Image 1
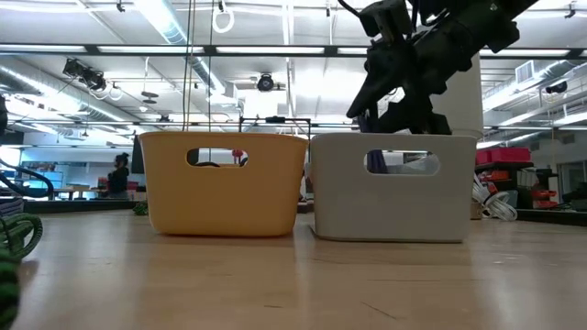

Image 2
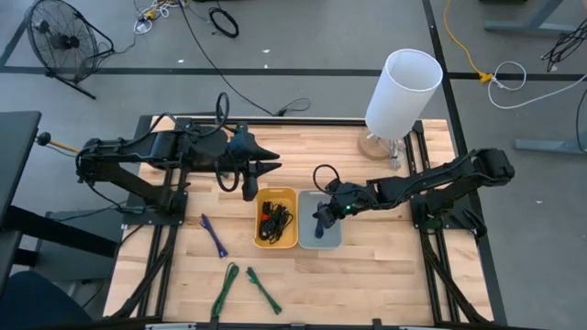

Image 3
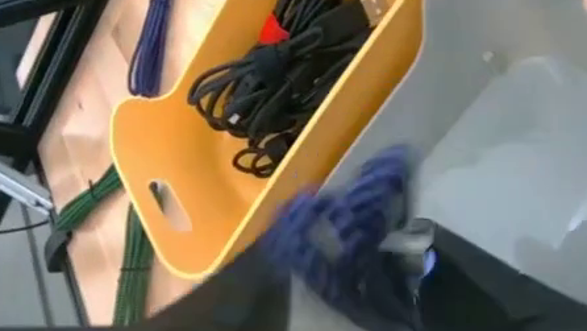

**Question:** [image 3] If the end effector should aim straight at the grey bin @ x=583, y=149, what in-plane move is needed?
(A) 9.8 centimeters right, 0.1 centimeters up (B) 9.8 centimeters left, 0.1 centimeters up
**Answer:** (A) 9.8 centimeters right, 0.1 centimeters up

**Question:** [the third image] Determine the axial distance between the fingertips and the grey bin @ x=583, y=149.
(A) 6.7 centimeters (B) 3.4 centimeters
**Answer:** (A) 6.7 centimeters

